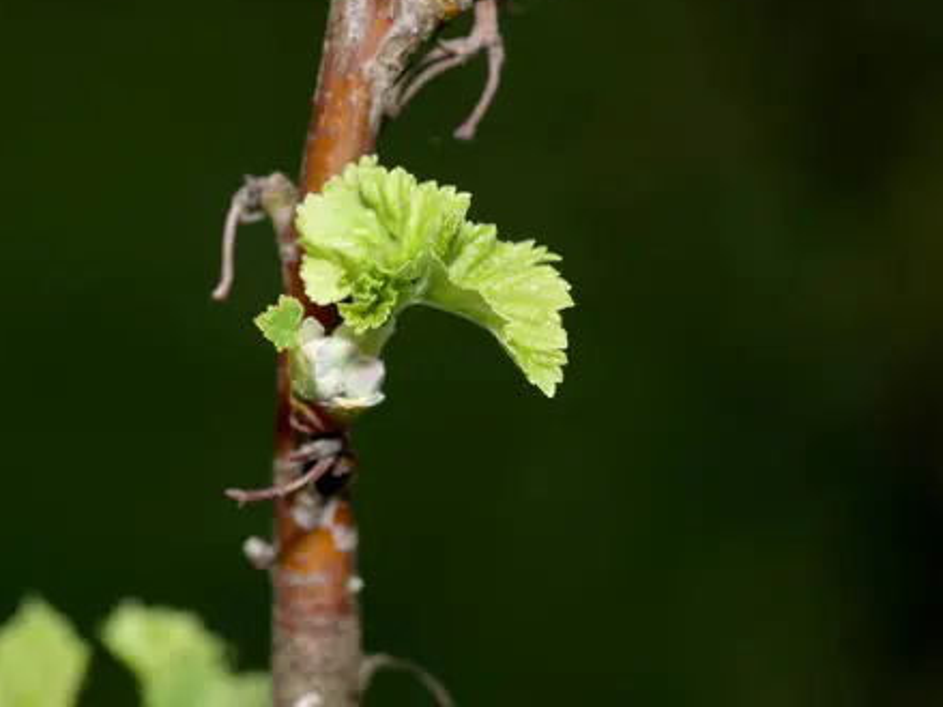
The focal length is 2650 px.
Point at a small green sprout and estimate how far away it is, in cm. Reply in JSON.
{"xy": [407, 269], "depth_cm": 21.6}
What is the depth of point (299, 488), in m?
0.236
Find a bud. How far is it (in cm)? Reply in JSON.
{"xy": [336, 372], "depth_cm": 22.6}
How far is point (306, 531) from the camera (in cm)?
23.8
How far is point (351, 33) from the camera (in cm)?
22.7
